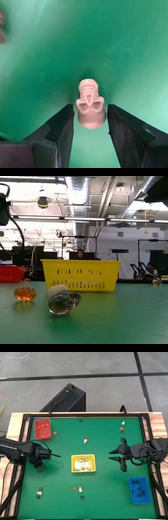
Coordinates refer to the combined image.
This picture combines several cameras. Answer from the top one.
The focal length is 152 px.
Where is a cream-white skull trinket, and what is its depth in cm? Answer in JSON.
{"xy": [90, 103], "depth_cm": 9.9}
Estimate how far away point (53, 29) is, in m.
0.088
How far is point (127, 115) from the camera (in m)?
0.084
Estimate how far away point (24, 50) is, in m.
0.095
